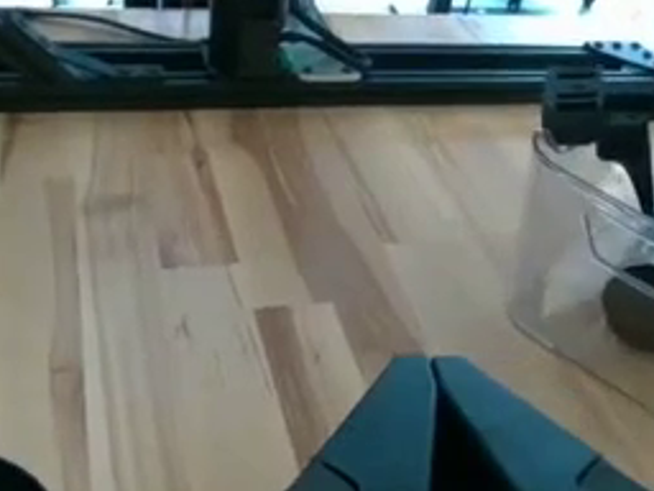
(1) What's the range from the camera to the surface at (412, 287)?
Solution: That's 480 mm.
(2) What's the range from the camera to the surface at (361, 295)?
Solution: That's 469 mm.
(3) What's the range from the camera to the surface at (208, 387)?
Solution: That's 401 mm.
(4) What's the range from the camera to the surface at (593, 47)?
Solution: That's 760 mm.
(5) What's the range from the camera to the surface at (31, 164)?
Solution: That's 534 mm.
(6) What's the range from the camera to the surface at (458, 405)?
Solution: That's 88 mm.
